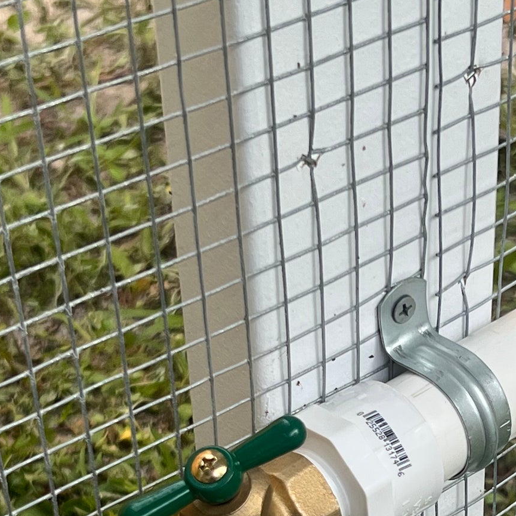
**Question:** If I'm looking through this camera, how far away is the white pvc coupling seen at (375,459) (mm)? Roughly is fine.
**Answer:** 583 mm

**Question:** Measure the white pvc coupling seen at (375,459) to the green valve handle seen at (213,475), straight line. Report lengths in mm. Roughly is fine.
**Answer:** 55 mm

